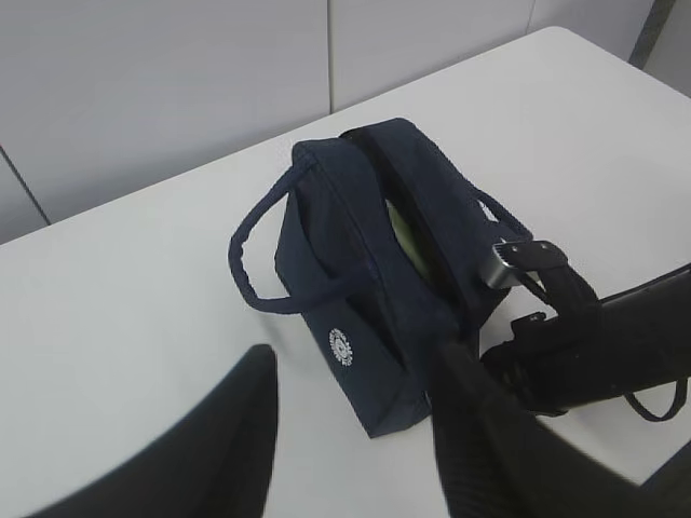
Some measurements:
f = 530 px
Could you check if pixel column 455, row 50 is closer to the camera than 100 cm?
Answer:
yep
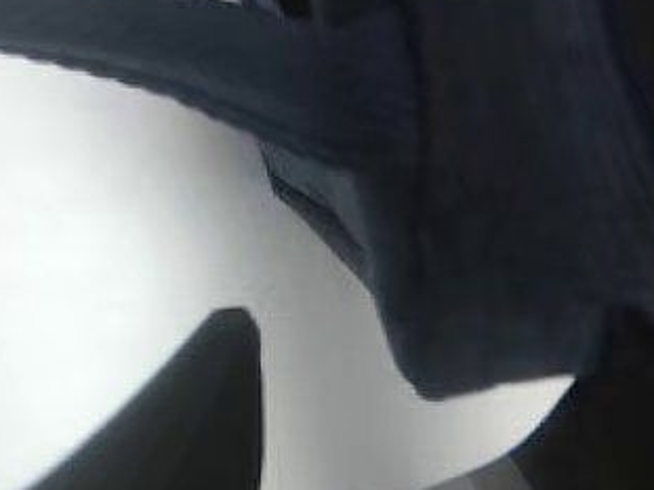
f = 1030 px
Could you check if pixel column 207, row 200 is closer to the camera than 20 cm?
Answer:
nope
